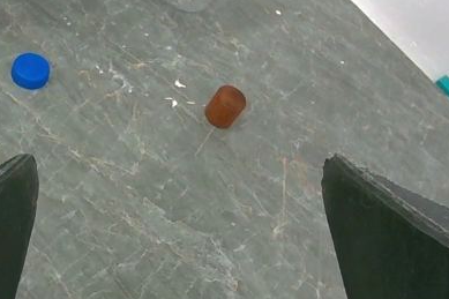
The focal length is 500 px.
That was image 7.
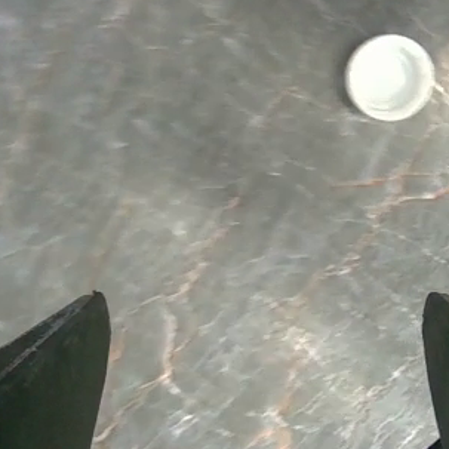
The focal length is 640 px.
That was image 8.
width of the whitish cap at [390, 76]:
3 cm
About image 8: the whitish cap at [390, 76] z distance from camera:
25 cm
